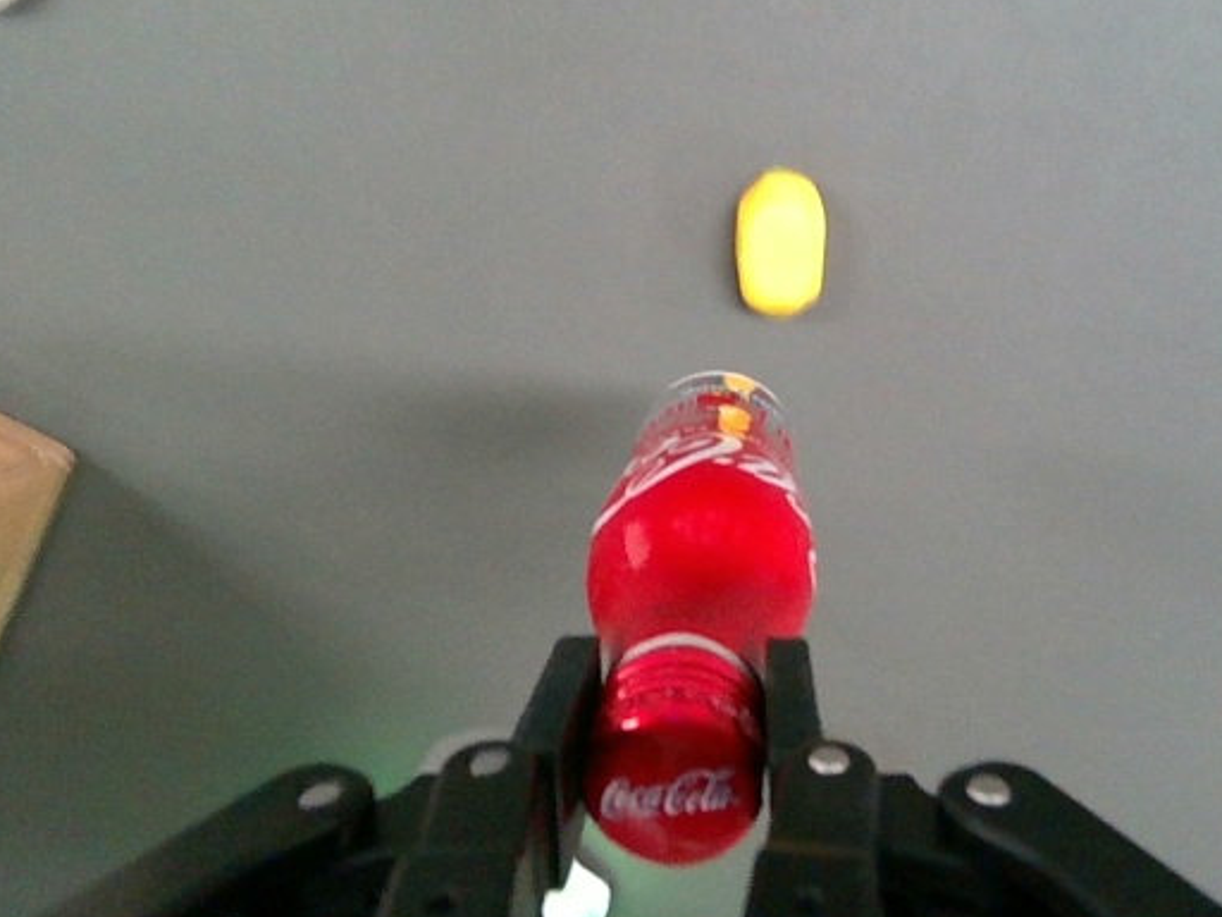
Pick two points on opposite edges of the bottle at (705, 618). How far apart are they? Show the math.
True span ≈ 4.0 cm
Opposite edges: (592, 617), (804, 619)
Span in pixels = √((804 - 592)² + (619 - 617)²) = 212 px
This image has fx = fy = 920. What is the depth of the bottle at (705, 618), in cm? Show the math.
Distance = focal length · true span / span in pixels = 920 · 4.0 / 212 = 17.4 cm
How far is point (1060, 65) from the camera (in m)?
0.52
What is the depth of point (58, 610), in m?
0.60
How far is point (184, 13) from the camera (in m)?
0.51
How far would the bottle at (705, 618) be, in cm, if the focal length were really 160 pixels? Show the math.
Distance = focal length · true span / span in pixels = 160 · 4.0 / 212 = 3.0 cm
